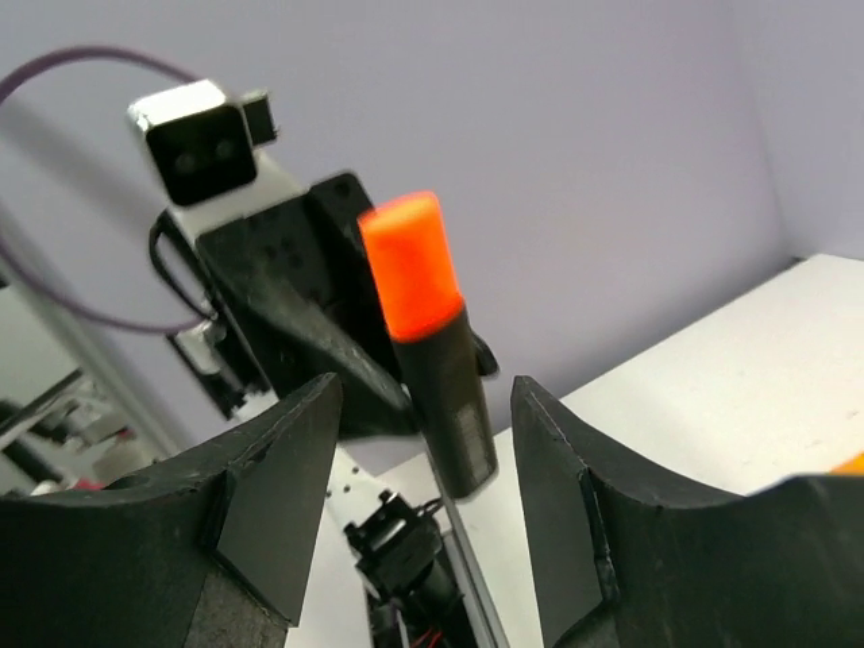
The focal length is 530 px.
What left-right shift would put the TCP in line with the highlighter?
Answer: 0.3 cm to the right
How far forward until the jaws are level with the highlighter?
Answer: 1.3 cm
